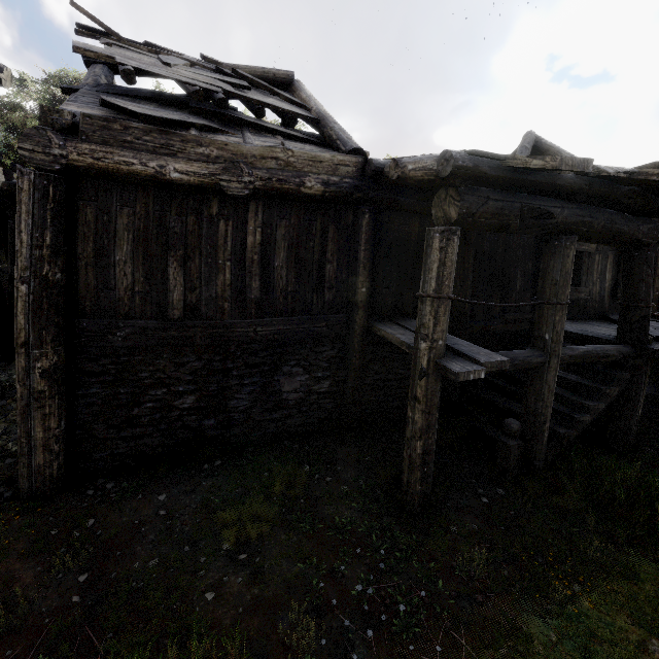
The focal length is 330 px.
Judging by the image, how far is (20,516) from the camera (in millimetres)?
4539

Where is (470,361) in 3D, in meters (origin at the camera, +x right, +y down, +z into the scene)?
(1.92, 0.44, 4.50)

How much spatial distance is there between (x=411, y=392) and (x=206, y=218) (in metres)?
4.15

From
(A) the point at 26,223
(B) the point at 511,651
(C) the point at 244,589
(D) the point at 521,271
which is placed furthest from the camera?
(D) the point at 521,271

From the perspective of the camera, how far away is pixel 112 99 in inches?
194

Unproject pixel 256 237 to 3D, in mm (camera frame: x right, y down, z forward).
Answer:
(-1223, -1552, 5551)

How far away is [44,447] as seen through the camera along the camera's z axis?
15.5 ft

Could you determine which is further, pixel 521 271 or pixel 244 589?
pixel 521 271

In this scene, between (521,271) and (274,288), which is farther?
(521,271)

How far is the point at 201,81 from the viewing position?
20.1 ft

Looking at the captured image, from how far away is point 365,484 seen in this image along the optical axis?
17.4 ft

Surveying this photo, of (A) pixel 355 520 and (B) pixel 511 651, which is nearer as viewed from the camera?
(B) pixel 511 651

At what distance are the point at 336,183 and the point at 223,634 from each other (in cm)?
614

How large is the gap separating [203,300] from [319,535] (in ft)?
12.8

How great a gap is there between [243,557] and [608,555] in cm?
464

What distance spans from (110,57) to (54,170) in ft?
8.26

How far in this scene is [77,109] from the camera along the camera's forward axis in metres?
4.99

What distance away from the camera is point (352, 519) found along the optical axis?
4.73 metres

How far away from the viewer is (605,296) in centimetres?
910

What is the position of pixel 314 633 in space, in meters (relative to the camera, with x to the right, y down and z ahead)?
(-0.15, 3.02, 3.27)

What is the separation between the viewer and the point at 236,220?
545 cm

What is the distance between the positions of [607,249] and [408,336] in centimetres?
731

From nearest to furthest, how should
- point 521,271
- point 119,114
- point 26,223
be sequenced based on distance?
point 26,223, point 119,114, point 521,271
